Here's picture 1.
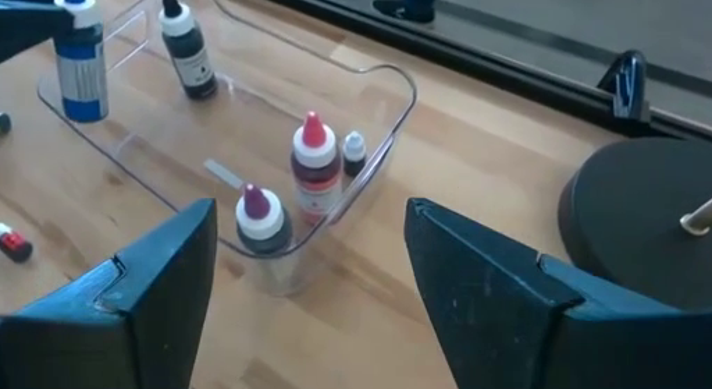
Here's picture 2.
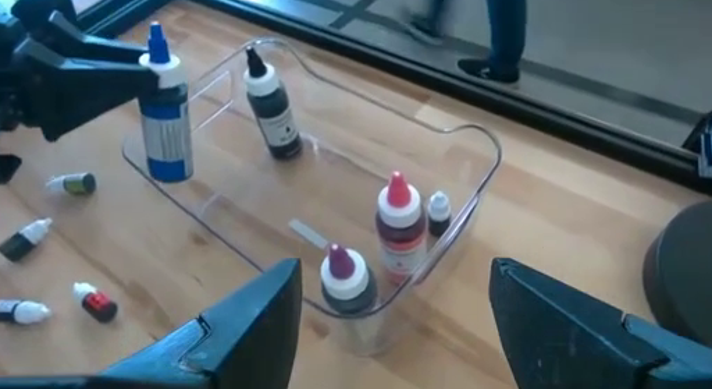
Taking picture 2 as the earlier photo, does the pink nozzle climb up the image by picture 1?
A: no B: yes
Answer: B: yes
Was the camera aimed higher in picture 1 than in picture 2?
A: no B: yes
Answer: A: no
